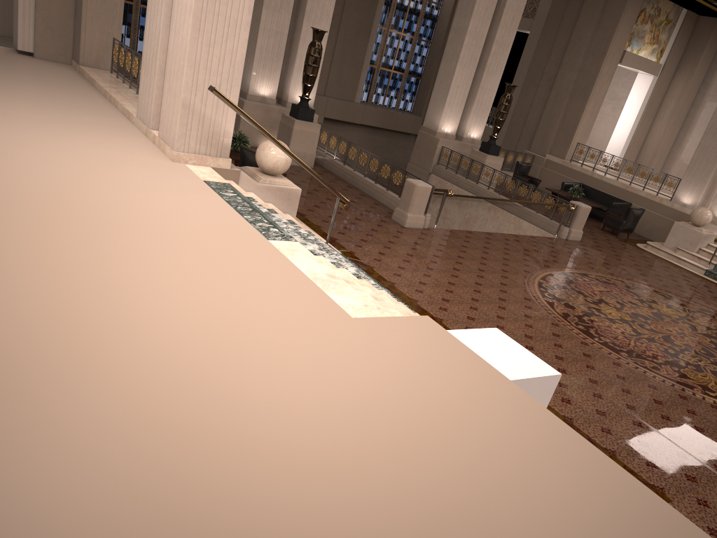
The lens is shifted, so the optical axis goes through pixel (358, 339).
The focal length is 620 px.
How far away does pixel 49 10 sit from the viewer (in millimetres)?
11387

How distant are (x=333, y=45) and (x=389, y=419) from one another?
2104 cm

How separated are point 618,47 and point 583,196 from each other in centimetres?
461

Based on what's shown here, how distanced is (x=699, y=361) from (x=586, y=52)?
44.5 feet

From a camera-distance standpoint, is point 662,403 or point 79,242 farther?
point 662,403

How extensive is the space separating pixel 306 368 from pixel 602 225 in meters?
15.5

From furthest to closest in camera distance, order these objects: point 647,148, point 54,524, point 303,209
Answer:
point 647,148 > point 303,209 > point 54,524

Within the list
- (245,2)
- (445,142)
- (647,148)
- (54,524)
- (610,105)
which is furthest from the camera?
(610,105)

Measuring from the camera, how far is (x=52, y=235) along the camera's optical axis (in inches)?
183

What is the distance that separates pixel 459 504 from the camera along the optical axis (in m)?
3.04

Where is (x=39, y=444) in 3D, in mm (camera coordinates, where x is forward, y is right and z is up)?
(2666, -1378, -452)

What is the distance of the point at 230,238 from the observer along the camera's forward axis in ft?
18.3

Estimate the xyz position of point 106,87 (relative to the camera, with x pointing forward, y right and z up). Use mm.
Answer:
(10082, -4114, 4116)

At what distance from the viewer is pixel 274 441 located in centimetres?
311

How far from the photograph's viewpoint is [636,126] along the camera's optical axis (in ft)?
71.8

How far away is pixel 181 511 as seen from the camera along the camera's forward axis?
8.32 feet

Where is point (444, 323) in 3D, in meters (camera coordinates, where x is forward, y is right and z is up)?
(7.73, 1.08, 0.21)

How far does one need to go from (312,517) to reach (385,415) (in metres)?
1.02

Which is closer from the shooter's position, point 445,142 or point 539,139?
point 445,142

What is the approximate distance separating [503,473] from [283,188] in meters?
6.05

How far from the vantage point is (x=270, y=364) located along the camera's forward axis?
149 inches

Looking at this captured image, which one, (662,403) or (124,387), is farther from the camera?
(662,403)

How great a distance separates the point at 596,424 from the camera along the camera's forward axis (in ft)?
20.8
